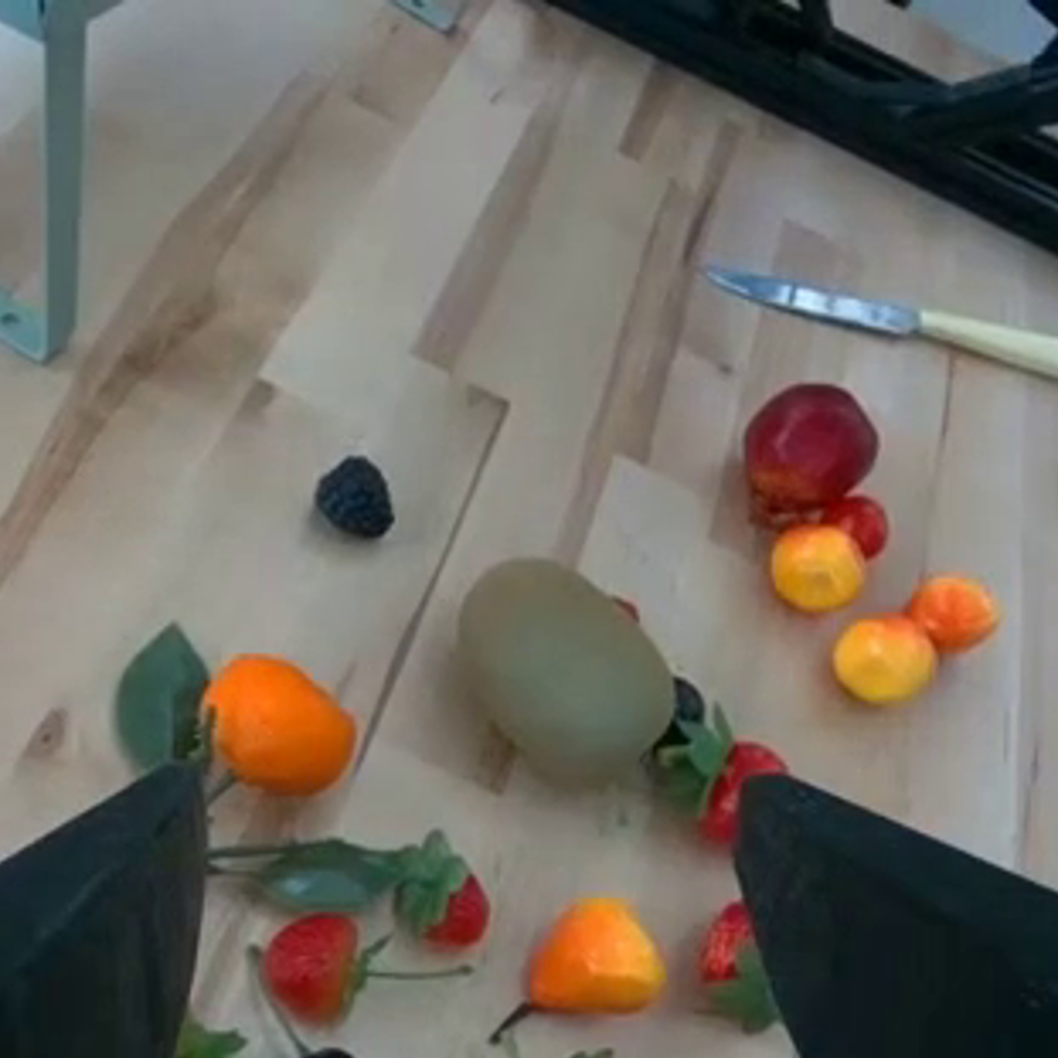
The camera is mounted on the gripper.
### Which vertical edge of the frame is not the closest one to the red apple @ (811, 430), left or right?
Left.

### Suppose the kiwi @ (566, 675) stays put and the red apple is blown away from it. Would the red apple drift to the right in the photo?
Yes.

### Someone told to hand over the right one of the leaf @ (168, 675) and the kiwi, as seen in this photo, gives the leaf. Was that wrong?
Yes.

### In a y-up frame laid over the photo, is the y component of the offset vector from the blackberry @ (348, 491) toward the kiwi positive or negative?
Negative.

### Sorting detections by x descending, would the blackberry come after or before an object sitting exactly at the image centre?
After.

### Would a hand coming straight in from the left edge of the frame pass the blackberry's horizontal position before reaching the leaf's?
No.

